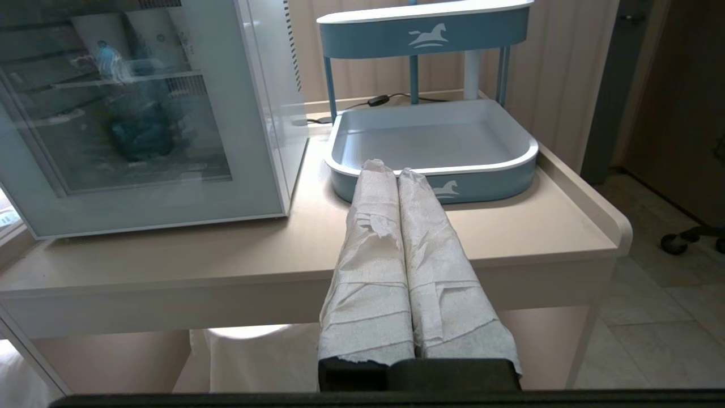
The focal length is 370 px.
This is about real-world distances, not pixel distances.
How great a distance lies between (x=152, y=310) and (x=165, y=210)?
14.1 cm

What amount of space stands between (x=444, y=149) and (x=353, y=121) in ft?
0.747

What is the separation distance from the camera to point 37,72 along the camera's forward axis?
0.436 meters

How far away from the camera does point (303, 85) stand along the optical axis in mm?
1007

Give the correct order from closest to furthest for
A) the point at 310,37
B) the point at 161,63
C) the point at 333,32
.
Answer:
the point at 161,63 < the point at 333,32 < the point at 310,37

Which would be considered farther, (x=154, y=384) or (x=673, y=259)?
(x=673, y=259)

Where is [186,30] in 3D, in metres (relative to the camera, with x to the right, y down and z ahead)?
(-0.200, -0.198, 0.414)

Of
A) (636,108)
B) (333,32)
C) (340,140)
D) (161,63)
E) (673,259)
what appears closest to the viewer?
(161,63)

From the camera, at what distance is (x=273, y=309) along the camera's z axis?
19.49 inches

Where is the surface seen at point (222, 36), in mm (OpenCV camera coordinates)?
(-160, -193, 417)

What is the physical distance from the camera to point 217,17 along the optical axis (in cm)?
40.7

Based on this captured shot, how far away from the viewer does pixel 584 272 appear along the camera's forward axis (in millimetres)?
485

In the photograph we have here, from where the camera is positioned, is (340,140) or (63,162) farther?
(340,140)

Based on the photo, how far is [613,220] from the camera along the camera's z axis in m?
0.469

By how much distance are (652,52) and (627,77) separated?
0.598ft

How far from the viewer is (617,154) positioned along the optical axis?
7.038 ft

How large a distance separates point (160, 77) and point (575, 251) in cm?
55.2

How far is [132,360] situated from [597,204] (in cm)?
89.4

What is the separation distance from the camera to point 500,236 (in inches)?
19.25

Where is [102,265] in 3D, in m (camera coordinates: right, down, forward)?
(-0.355, 0.081, 0.501)

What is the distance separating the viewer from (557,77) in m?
1.027

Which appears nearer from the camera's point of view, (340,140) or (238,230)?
(238,230)

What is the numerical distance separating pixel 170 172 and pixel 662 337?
5.365ft
